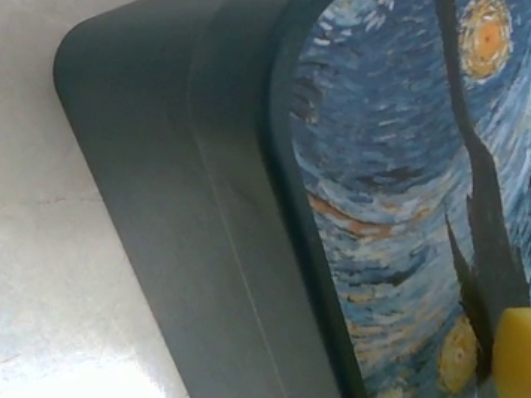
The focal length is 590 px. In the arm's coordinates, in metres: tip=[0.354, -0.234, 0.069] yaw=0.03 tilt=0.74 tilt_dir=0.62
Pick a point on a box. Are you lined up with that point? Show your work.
Box: pixel (212, 207)
Spot straight below the gripper: (238, 341)
Gap right in the picture: about -0.010 m
Gap up in the picture: about 0.024 m
Picture right, in the arm's axes = (cos(yaw), sin(yaw)) = (cos(0.03), sin(0.03)) = (1.000, 0.030)
Picture up, in the arm's axes = (-sin(yaw), cos(yaw)) = (-0.030, 1.000)
Move = gap right * picture right + gap up * picture up = -0.010 * (1.000, 0.030) + 0.024 * (-0.030, 1.000) = (-0.011, 0.024) m
New position = tip + move = (0.354, -0.234) + (-0.011, 0.024) = (0.343, -0.210) m
Length of the move = sqrt((-0.011)^2 + 0.024^2) = 0.026 m
Lined up (within 0.02 m)? 0.026 >= 0.02, so no
